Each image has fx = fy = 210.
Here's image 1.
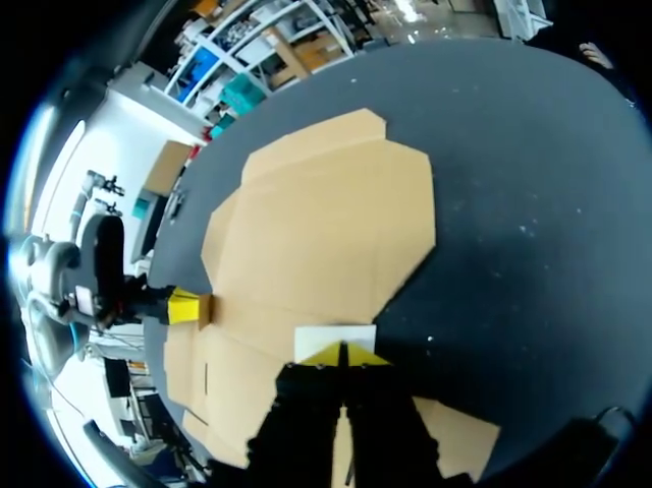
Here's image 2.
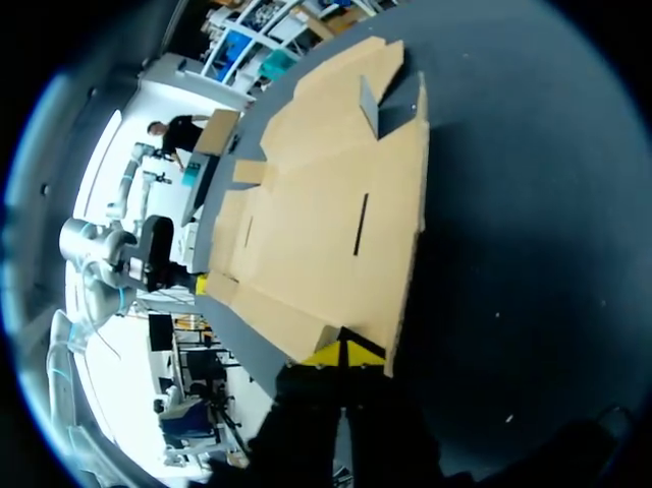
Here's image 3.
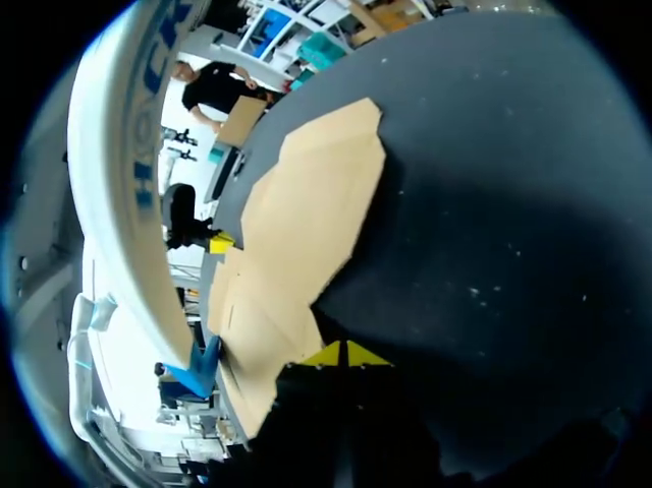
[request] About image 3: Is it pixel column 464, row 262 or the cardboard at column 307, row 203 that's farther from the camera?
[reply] My answer is the cardboard at column 307, row 203.
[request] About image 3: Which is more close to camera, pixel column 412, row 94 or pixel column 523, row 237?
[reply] Going with pixel column 523, row 237.
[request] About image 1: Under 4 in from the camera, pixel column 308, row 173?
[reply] no
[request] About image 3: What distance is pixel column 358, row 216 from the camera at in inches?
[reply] The camera is 5.0 in from pixel column 358, row 216.
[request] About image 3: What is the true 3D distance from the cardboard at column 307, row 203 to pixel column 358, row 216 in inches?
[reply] 2.9 in
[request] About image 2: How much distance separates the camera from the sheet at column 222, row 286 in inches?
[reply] Looks like 10.1 in.
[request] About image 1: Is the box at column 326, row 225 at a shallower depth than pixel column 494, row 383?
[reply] no
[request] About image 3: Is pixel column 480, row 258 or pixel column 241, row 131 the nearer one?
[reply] Pixel column 480, row 258 is nearer.
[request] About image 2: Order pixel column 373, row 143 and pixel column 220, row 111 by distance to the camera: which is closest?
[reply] Pixel column 373, row 143.
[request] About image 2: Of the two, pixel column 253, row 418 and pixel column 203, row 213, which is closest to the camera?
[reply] It looks like pixel column 203, row 213 is nearer.
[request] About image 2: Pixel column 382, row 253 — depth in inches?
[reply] Pixel column 382, row 253 sits about 4.9 in away.
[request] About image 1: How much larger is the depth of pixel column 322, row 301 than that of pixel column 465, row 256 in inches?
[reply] Looks like 1.4 in.
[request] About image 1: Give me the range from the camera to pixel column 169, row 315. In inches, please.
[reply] I'd estimate 5.8 in.
